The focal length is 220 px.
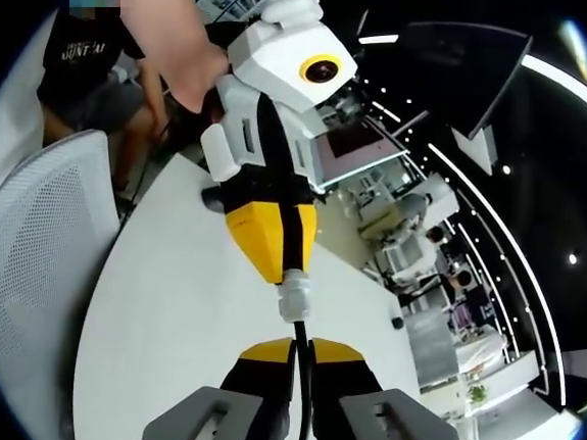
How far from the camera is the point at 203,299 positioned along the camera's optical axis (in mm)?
311

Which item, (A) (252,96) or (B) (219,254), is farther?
(B) (219,254)

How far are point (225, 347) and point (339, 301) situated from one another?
15.71 inches

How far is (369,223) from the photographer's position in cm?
345.2

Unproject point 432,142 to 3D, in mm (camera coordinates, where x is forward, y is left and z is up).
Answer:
(4230, -3356, 1946)

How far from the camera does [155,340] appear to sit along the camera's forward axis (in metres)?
0.214

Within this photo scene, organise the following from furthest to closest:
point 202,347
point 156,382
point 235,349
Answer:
point 235,349 → point 202,347 → point 156,382

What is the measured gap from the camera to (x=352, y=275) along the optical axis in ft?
2.498

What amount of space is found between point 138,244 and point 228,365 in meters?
0.236

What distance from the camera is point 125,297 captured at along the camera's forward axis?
214 millimetres

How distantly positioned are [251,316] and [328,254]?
1.311 ft

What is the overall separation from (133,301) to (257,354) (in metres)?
0.255

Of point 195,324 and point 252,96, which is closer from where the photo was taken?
point 252,96

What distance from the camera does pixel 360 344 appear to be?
547 millimetres

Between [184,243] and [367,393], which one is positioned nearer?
[367,393]

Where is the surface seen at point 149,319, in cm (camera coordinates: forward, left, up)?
(22.6, 19.9, -13.3)

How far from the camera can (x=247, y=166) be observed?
11.4 centimetres

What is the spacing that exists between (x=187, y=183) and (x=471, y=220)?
613.4 cm

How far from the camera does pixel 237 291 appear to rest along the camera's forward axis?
371 mm

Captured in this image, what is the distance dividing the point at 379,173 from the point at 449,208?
96.80 inches

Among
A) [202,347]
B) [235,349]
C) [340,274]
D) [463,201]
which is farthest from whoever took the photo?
[463,201]

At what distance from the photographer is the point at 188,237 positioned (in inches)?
14.09

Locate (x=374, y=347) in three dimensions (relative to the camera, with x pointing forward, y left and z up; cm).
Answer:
(58.9, -26.9, -41.9)
